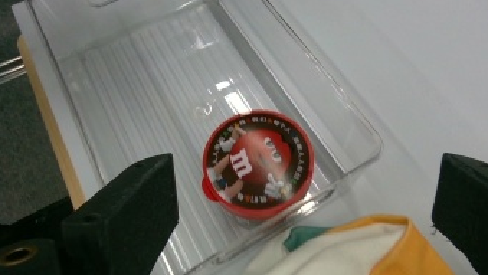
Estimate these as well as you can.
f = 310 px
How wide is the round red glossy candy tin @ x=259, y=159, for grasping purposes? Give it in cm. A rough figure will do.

6

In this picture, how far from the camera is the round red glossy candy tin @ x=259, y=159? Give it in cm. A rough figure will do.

18

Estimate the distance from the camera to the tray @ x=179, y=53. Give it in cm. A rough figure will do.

31

